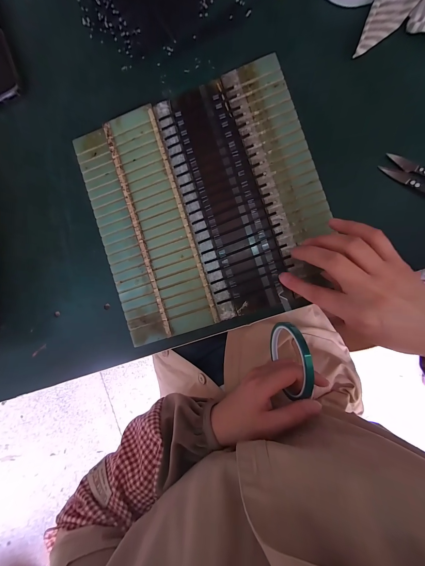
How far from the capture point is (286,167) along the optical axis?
0.26 metres

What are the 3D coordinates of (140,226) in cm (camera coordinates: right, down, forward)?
(-8.6, -6.8, 27.1)

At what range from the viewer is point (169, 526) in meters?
0.18

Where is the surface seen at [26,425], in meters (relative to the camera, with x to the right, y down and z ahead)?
(-0.897, 0.685, 1.097)

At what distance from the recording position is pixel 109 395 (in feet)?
3.48

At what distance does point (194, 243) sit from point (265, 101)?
17.9cm

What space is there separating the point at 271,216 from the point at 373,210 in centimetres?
17.9

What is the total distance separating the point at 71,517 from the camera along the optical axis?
10.17 inches

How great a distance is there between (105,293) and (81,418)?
1.12 m

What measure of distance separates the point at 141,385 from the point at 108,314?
35.26 inches

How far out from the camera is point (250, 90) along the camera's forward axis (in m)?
0.26

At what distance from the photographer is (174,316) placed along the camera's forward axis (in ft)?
0.87

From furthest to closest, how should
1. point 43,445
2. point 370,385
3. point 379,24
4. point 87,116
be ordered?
point 370,385 → point 43,445 → point 87,116 → point 379,24

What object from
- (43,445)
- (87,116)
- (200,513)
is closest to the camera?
(200,513)

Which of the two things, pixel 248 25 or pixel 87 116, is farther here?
pixel 87 116

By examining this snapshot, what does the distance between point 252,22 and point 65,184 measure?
0.958 feet

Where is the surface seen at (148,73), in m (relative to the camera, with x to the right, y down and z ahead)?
(-0.079, -0.258, 0.281)

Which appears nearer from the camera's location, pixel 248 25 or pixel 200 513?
pixel 200 513

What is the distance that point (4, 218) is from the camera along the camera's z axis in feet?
0.99

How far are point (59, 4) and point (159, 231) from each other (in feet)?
1.13

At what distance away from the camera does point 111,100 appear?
30.0cm

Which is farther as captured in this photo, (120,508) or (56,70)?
(56,70)

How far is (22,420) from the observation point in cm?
110.2
